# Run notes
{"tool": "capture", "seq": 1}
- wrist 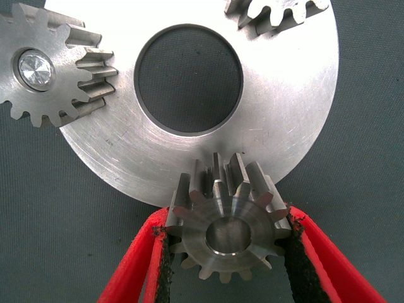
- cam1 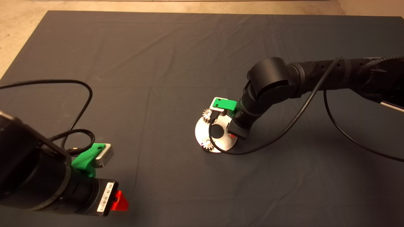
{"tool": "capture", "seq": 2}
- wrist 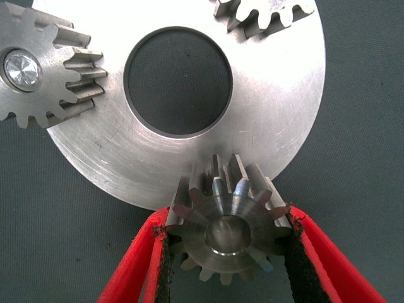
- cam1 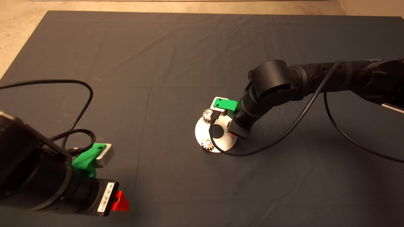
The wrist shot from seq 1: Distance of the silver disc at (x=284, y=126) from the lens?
123mm from the camera.
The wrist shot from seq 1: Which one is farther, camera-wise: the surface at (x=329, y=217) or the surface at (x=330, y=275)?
I think the surface at (x=329, y=217).
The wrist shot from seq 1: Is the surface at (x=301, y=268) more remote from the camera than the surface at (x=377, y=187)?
no
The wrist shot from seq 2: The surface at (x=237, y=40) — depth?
The depth is 111mm.
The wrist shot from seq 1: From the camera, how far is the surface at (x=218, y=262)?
It's 84mm away.
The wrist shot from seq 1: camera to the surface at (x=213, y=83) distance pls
I'd say 123mm.
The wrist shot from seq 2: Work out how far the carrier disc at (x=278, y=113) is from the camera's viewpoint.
Maybe 122mm.
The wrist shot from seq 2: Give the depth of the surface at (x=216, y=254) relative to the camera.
82mm from the camera.
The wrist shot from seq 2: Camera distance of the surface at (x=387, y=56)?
123mm.
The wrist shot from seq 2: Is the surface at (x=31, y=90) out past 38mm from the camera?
yes
